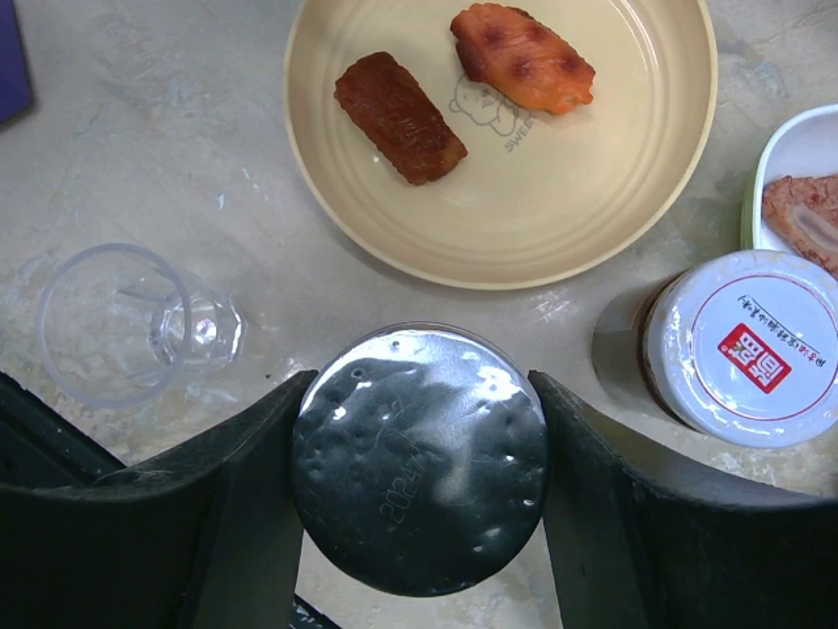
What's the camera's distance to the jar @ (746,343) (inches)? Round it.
Approx. 6 in

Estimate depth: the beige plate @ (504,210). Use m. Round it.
Approx. 0.25 m

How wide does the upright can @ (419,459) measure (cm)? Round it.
Approx. 5 cm

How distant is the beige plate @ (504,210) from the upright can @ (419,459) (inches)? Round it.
Approx. 7 in

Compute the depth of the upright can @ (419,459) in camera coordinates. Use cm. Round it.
Approx. 10 cm

